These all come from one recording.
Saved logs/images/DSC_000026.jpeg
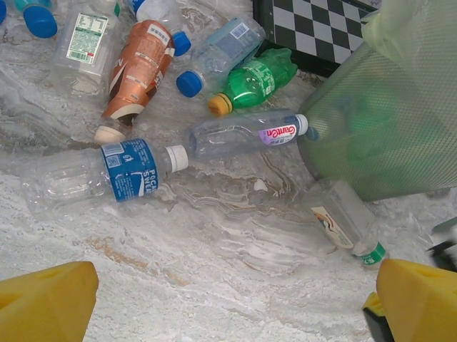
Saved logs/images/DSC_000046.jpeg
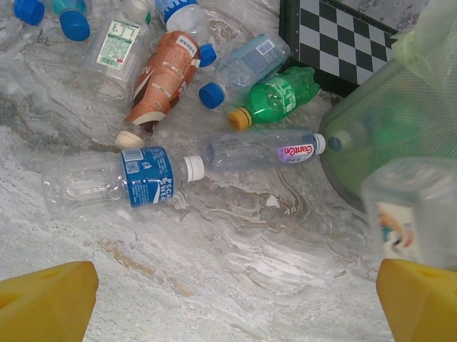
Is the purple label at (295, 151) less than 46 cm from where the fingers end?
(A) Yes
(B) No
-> (A) Yes
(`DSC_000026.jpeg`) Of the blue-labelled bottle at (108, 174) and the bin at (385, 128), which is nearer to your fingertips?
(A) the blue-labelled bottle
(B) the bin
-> (A) the blue-labelled bottle
